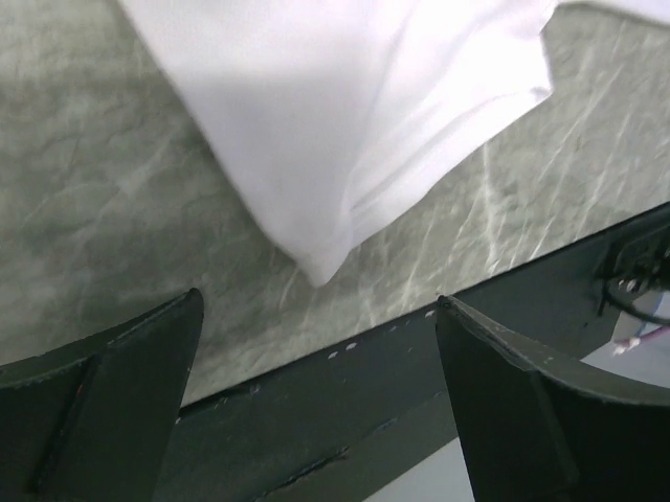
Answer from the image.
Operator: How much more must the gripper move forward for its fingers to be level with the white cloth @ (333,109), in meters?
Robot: approx. 0.060 m
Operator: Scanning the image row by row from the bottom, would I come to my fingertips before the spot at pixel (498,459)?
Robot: no
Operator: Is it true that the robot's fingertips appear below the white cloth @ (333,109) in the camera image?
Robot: yes
